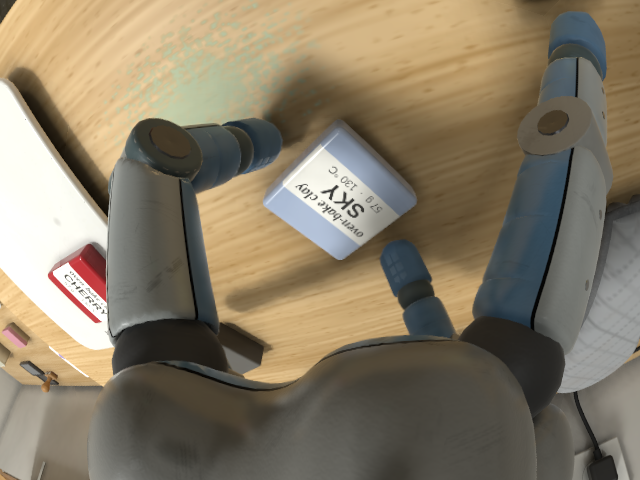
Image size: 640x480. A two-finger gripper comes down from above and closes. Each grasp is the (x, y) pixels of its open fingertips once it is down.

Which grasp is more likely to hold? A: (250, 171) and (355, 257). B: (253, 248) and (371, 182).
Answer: A

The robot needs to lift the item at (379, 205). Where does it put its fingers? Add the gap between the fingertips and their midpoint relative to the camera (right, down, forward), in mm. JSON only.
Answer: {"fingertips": [[279, 141], [389, 232]], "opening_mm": 77, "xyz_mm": [10, -25, 164]}

